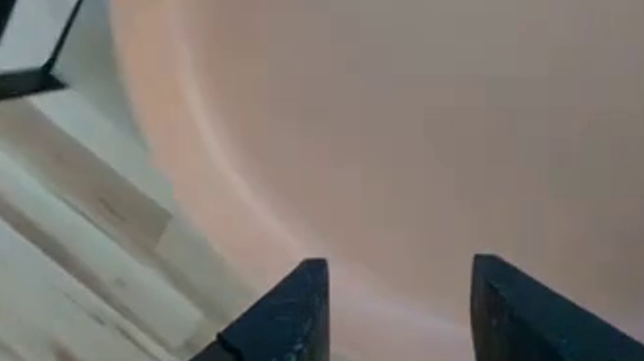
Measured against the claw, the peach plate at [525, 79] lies right.
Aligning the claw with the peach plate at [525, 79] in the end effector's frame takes 36 millimetres right and 23 millimetres up.
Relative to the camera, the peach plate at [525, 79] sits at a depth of 159 millimetres.
